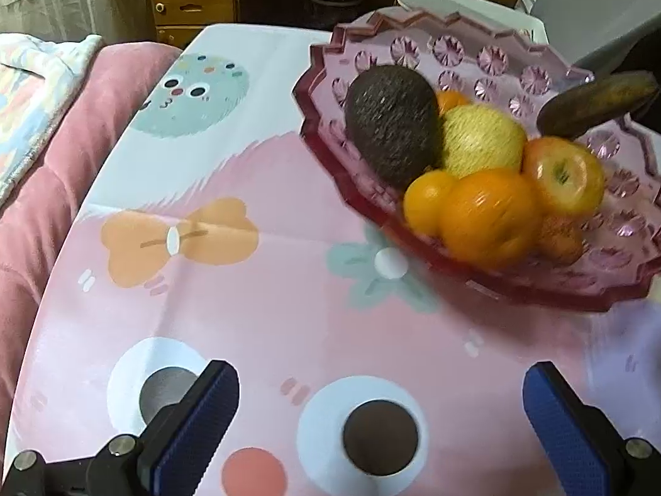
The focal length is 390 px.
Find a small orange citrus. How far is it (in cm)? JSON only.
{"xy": [492, 216], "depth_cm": 15.0}
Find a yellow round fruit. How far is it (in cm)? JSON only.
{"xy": [426, 196], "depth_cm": 18.4}
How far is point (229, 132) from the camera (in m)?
0.272
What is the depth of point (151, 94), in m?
0.282
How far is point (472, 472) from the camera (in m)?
0.187
